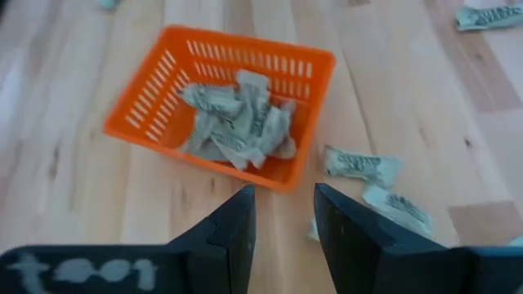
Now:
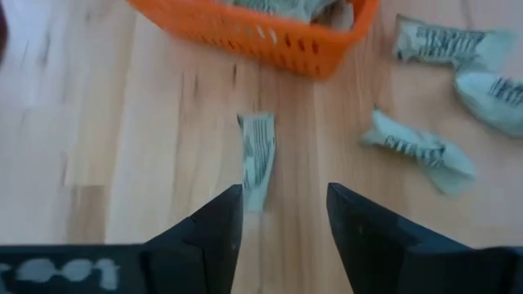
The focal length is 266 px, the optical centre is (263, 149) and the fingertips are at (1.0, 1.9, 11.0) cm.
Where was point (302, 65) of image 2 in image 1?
[262, 185]
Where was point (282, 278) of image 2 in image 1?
out of view
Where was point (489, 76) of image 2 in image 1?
[383, 191]
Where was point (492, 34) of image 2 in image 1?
[386, 160]
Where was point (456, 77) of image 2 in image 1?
[366, 190]
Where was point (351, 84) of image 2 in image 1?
[298, 193]
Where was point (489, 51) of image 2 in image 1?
[385, 171]
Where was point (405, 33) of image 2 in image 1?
[331, 157]
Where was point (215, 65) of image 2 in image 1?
[196, 177]
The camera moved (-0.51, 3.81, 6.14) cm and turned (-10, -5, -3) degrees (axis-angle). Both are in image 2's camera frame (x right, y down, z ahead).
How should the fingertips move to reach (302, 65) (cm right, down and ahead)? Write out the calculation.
Same point in image 1: (262, 185)
Lens distortion: small
With the camera's turn undone = (262, 185) rotated by (10, 5, 3) degrees = (285, 139)
Shift in y = 139 - 65 = 74 px
Pixels from centre = 139 - 149 = -10 px
Depth = (focal length · move down - pixels from centre · move ahead) / shift = (266 · 3.81 - (-10) · 6.14) / 74 = (1013.46 - (-61.4)) / 74 = 1074.86 / 74 = 14.5 cm
Right of the camera = (x - centre x) · depth / focal length = (302 - 263) · 14.5 / 266 = 2.1 cm
Down from the camera = (y - centre y) · depth / focal length = (65 - 149) · 14.5 / 266 = -4.6 cm
From the fingertips = (right, down, depth) - fingertips = (2.1, -4.6, 14.5) - (1.0, 1.9, 11.0) = (1.1, -6.5, 3.5) cm
Between the fingers? no
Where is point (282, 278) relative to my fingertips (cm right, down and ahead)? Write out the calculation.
Same point in image 1: out of view, so can't triangulate
Estimated depth ≈ 13.6 cm
Right of the camera = (x - centre x) · depth / focal length = (282 - 263) · 13.6 / 266 = 1.0 cm
Down from the camera = (y - centre y) · depth / focal length = (278 - 149) · 13.6 / 266 = 6.6 cm
From the fingertips = (right, down, depth) - fingertips = (1.0, 6.6, 13.6) - (1.0, 1.9, 11.0) = (0.0, 4.7, 2.6) cm
Between the fingers? no
